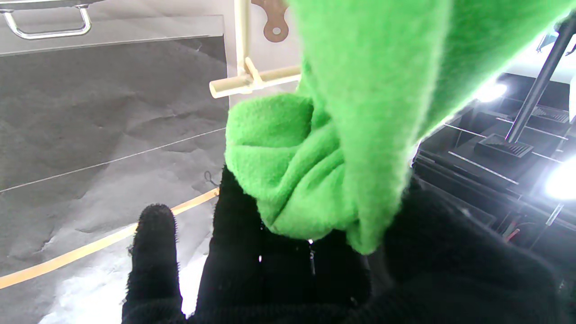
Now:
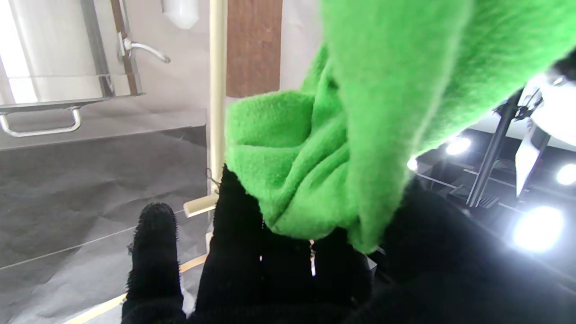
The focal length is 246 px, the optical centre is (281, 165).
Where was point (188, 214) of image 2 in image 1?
[214, 94]
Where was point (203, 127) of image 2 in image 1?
[221, 37]
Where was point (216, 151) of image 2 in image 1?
[241, 21]
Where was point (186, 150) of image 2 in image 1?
[205, 65]
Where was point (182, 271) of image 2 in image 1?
[210, 197]
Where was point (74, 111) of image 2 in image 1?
[83, 11]
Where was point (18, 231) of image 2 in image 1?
[45, 144]
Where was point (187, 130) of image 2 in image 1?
[204, 40]
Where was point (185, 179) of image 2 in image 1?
[206, 99]
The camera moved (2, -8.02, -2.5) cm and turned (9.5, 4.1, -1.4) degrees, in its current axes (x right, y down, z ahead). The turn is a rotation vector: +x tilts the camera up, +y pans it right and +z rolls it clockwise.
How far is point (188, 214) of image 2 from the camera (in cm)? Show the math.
Match in image 1: (214, 94)
Lens distortion: small
With the camera's turn undone = (214, 94) rotated by (-9.5, -4.1, 1.4) degrees = (199, 134)
Parallax in y = 134 - 214 = -80 px
Pixels from centre = 134 - 165 = -31 px
Depth = (focal length × move down - pixels from centre × move ahead) / parallax = (246 × (-8.02) - (-31) × (-2.5)) / (-80) = (-1972.92 - 77.5) / (-80) = -2050.42 / (-80) = 25.6 cm
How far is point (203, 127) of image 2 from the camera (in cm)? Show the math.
Match in image 1: (221, 37)
Lens distortion: small
With the camera's turn undone = (221, 37) rotated by (-9.5, -4.1, 1.4) degrees = (209, 82)
Parallax in y = 82 - 127 = -45 px
Pixels from centre = 82 - 165 = -83 px
Depth = (focal length × move down - pixels from centre × move ahead) / parallax = (246 × (-8.02) - (-83) × (-2.5)) / (-45) = (-1972.92 - 207.5) / (-45) = -2180.42 / (-45) = 48.5 cm
